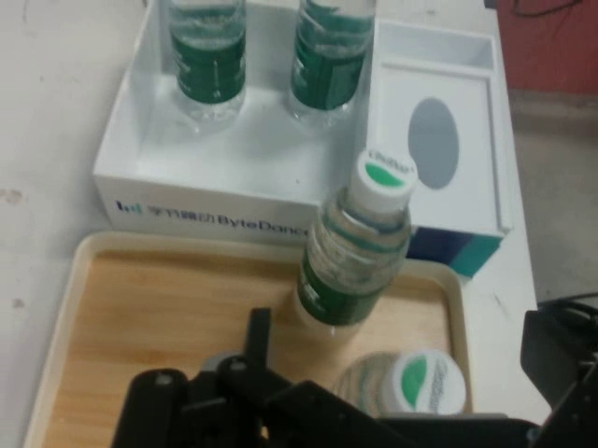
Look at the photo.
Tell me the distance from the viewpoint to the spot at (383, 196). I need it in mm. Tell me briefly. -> The spot at (383, 196) appears at a camera distance of 274 millimetres.
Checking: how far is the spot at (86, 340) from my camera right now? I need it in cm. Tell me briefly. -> Measured from the camera, the spot at (86, 340) is 40.7 centimetres away.
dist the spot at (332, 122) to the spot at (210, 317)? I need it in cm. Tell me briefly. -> Taking depth into account, the spot at (332, 122) and the spot at (210, 317) are 21.0 centimetres apart.
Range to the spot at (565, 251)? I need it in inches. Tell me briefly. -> Relative to the camera, the spot at (565, 251) sits at a depth of 47.3 inches.
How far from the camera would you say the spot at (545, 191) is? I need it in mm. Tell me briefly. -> The spot at (545, 191) has a depth from the camera of 1262 millimetres.
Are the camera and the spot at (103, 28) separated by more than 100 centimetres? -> Nope.
